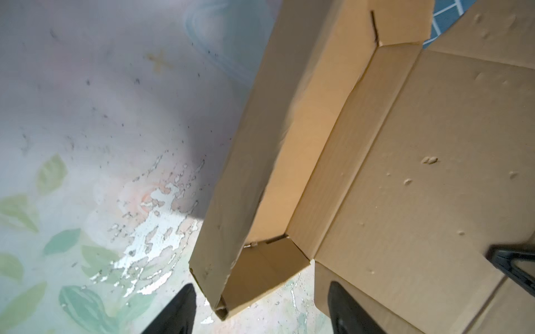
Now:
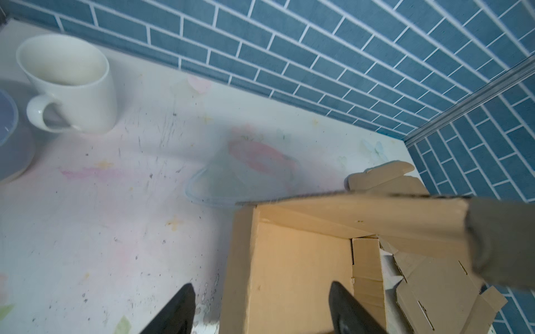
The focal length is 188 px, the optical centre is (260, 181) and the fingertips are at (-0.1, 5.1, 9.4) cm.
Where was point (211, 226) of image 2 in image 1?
[211, 95]
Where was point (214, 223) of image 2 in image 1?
[215, 94]
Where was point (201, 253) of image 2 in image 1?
[188, 123]
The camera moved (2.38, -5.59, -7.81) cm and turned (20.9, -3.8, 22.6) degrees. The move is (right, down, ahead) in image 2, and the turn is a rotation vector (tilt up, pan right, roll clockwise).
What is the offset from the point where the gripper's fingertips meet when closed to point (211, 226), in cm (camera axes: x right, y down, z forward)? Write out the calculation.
Same point in image 1: (211, 95)
Lens distortion: small, but non-square pixels can throw off triangulation
Depth by eye: about 31.9 cm
Right of the camera: about -8.2 cm
Down from the camera: about 7.0 cm
From the fingertips = (right, down, depth) - fingertips = (-8.2, 7.0, 31.9) - (-0.1, 5.1, 9.4) = (-8.1, 1.9, 22.5) cm
Would closing now pinch that exact spot? no
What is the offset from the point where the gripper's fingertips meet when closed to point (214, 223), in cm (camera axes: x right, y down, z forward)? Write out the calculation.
Same point in image 1: (215, 94)
Lens distortion: small, but non-square pixels can throw off triangulation
Depth by eye: about 32.2 cm
Right of the camera: about -7.9 cm
Down from the camera: about 6.7 cm
From the fingertips = (right, down, depth) - fingertips = (-7.9, 6.7, 32.2) - (-0.1, 5.1, 9.4) = (-7.8, 1.6, 22.8) cm
Would closing now pinch that exact spot? no
